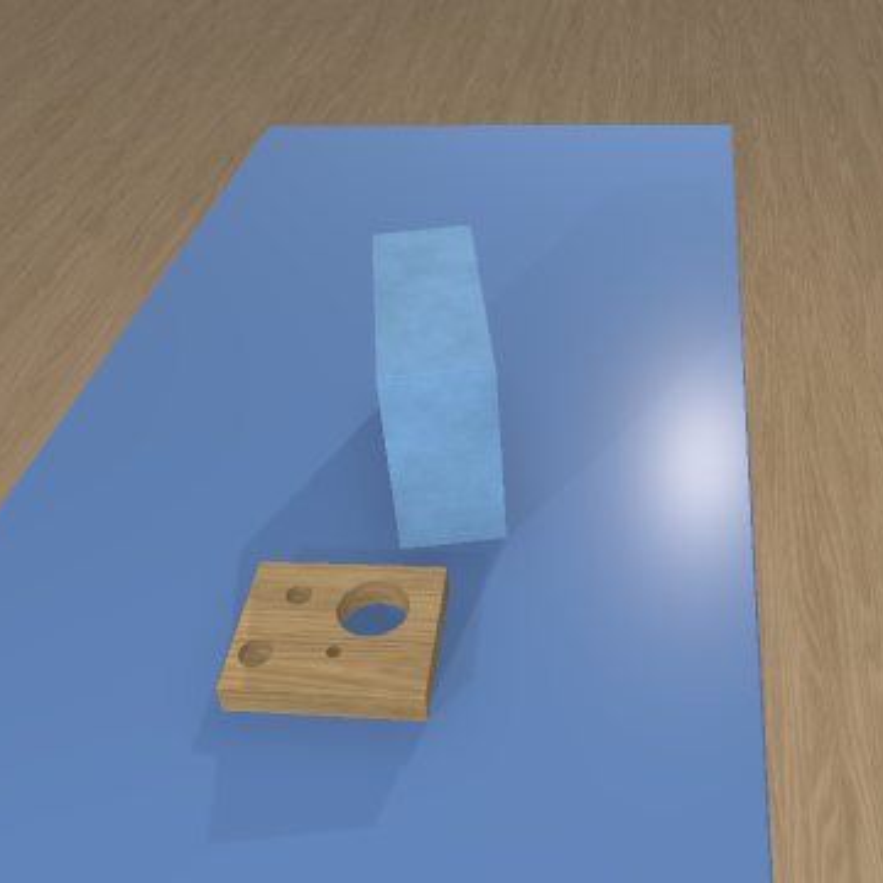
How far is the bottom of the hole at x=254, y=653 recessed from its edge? 0.9 centimeters.
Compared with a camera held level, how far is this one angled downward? 39°.
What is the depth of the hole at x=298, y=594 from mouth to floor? 0.9 centimeters.
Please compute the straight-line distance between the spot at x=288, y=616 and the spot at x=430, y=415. 15.7 centimeters.
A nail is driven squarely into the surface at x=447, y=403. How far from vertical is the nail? 90°.
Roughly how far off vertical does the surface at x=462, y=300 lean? 90°.
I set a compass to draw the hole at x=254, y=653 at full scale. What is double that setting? 2.1 centimeters.
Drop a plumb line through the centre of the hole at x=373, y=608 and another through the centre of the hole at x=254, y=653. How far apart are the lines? 7.9 centimeters.
